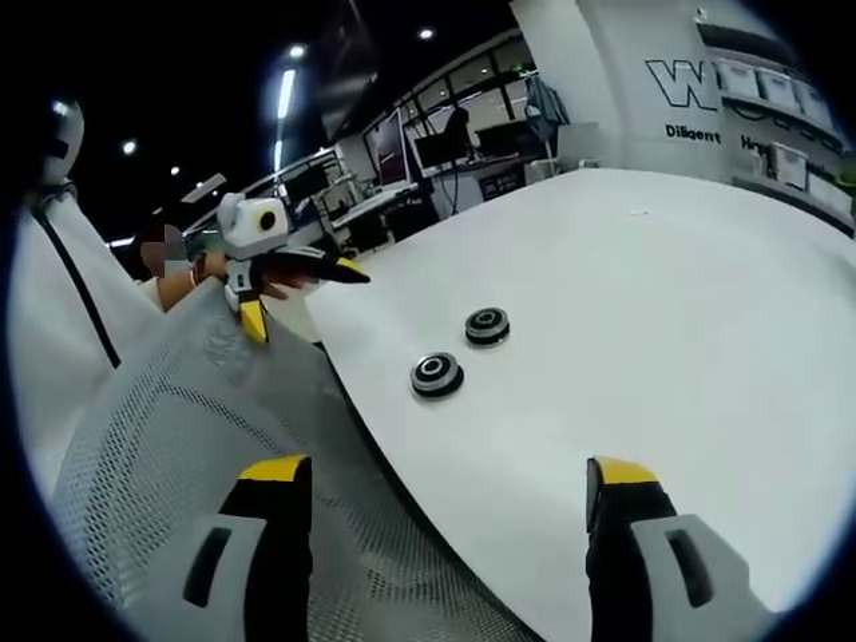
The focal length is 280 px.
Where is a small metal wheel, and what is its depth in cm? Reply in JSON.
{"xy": [435, 375], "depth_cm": 23.2}
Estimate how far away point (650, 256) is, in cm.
30.1
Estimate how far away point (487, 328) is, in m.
0.260
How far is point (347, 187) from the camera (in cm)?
385.7
